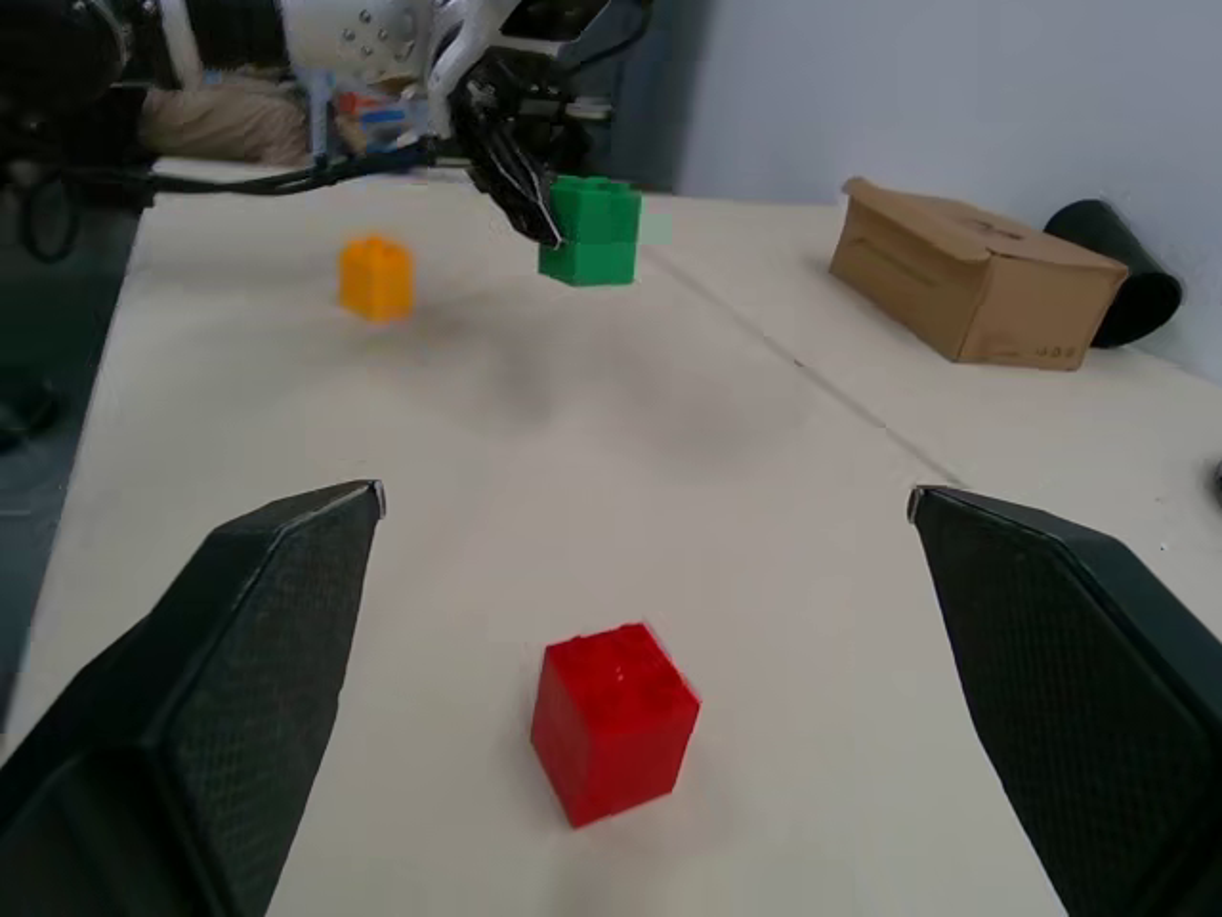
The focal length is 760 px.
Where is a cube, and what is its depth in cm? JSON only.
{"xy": [613, 725], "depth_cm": 17.6}
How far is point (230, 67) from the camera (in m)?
0.346
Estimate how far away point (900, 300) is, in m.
0.595
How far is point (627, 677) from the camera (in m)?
0.188
